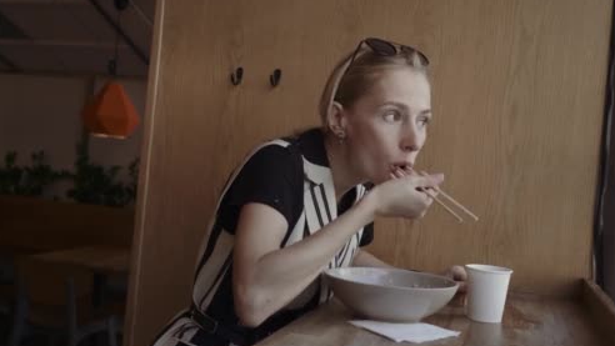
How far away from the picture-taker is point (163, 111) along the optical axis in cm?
206

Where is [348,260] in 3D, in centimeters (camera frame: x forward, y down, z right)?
(153, 22, 10)

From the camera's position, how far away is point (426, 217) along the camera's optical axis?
180cm

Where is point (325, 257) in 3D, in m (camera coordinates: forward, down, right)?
(1.13, 0.16, 0.03)

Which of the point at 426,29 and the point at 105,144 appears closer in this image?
the point at 426,29

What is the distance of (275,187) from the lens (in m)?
1.14

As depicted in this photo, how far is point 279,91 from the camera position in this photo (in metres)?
1.92

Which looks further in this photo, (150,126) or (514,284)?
(150,126)

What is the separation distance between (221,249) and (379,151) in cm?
39

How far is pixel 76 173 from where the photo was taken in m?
6.62

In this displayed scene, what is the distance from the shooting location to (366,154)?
132 centimetres

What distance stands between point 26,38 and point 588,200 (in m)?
6.00

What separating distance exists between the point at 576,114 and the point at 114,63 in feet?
17.1

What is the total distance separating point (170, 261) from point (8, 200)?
4.49 m

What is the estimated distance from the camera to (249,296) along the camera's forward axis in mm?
1087

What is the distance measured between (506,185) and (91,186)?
5061 mm

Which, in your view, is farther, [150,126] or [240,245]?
[150,126]

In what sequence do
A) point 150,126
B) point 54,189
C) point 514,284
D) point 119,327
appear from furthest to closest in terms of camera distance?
point 54,189 > point 119,327 > point 150,126 > point 514,284

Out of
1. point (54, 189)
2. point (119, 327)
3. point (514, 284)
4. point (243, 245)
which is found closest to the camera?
point (243, 245)

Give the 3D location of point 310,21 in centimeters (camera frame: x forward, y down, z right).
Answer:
(190, -47, 1)

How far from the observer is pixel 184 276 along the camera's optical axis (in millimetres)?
1986

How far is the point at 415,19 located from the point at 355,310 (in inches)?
38.3

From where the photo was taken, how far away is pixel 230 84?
1.98 m
